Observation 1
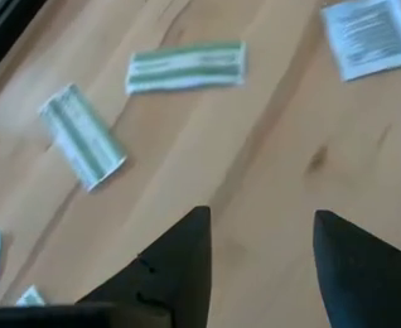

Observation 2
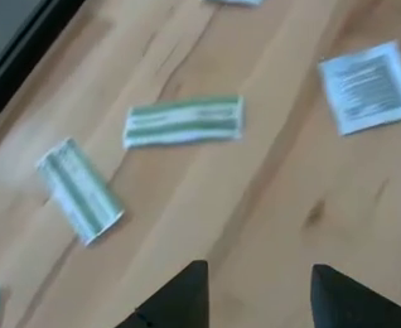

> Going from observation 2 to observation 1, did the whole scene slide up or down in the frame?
up
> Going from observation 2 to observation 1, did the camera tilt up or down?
down
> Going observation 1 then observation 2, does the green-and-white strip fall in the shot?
yes
